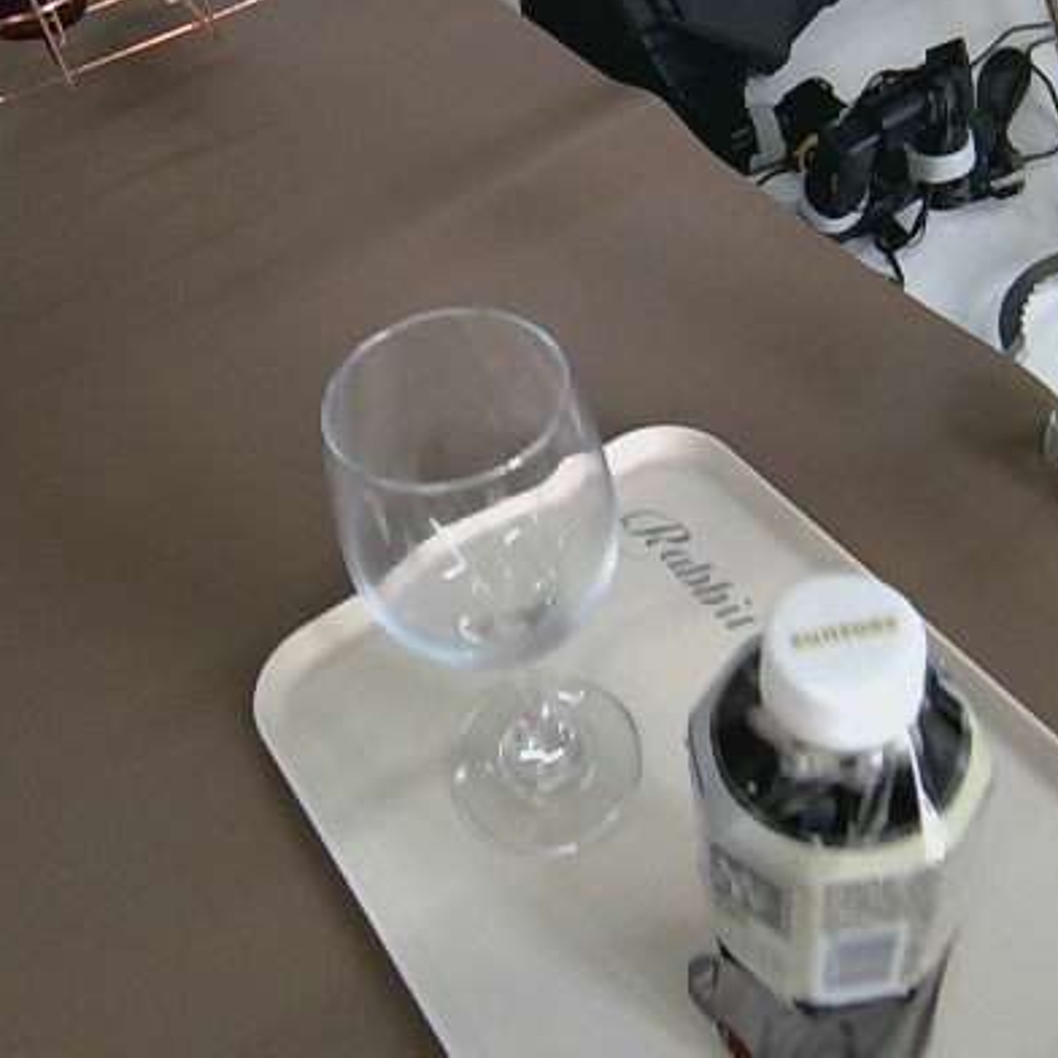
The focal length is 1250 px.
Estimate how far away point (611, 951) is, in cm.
40.8
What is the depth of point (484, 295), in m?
0.654
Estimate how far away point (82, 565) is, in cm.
55.6
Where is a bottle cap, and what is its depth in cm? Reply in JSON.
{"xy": [846, 641], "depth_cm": 27.0}
